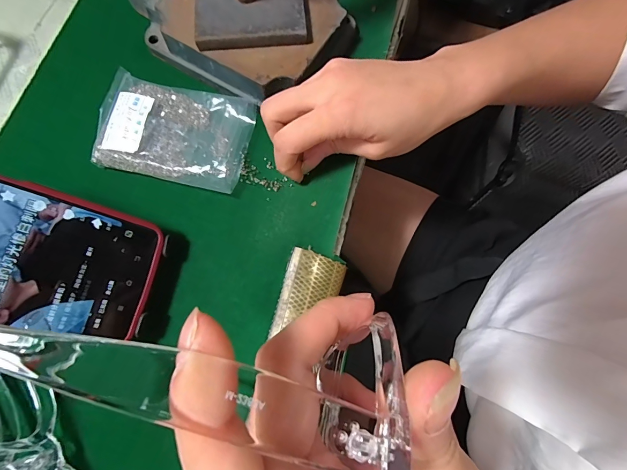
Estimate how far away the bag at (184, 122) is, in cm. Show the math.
Edges: (99, 113), (247, 151)
Physical size ≈ 11.7 cm
Apparent size = √((247 − 99)² + (151 − 113)²) = 153 px
Focal length ≈ 340 px
Depth = focal length × physical size ÷ apparent size = 340 × 11.7 ÷ 153 = 26.0 cm
